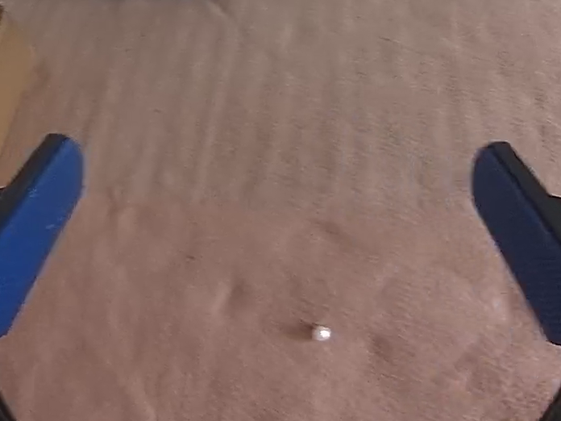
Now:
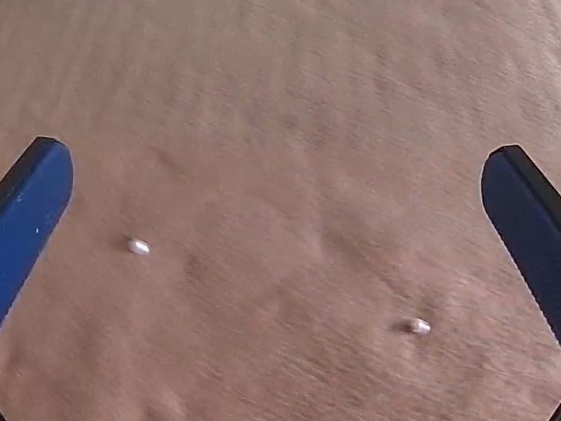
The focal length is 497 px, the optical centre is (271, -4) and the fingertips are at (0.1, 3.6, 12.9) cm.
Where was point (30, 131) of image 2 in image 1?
[167, 209]
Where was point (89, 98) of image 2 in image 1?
[234, 165]
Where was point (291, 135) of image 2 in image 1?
[463, 194]
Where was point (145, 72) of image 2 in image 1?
[295, 132]
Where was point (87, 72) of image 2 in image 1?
[225, 134]
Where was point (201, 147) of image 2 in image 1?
[371, 215]
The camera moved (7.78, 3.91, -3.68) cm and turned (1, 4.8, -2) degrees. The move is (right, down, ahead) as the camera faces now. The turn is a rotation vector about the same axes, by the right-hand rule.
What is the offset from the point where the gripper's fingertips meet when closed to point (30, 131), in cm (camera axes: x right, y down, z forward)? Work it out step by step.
Same point in image 1: (167, 209)
Lens distortion: large, but it has little effect on this depth
With the camera's turn undone = (167, 209) rotated by (-1, -4.8, 2) degrees = (114, 220)
Parallax in y = 220 - 131 = 89 px
Pixels from centre = 220 - (-4) = 224 px
Depth = (focal length * move down - pixels from centre * move ahead) / parallax = (497 * 3.91 - 224 * (-3.68)) / 89 = (1943.27 - (-824.32)) / 89 = 2767.59 / 89 = 31.1 cm
Right of the camera: about -17.0 cm
Down from the camera: about 9.5 cm
From the fingertips = (right, down, depth) - fingertips = (-17.0, 9.5, 31.1) - (0.1, 3.6, 12.9) = (-17.1, 5.9, 18.2) cm
Is that point where the fingertips would close? no
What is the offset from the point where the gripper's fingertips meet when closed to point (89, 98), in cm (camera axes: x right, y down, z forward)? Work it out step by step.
Same point in image 1: (234, 165)
Lens distortion: too large to triangulate
Estimated depth: about 33.8 cm
Right of the camera: about -13.1 cm
Down from the camera: about 7.4 cm
From the fingertips = (right, down, depth) - fingertips = (-13.1, 7.4, 33.8) - (0.1, 3.6, 12.9) = (-13.2, 3.8, 20.9) cm
Is that point where the fingertips would close? no
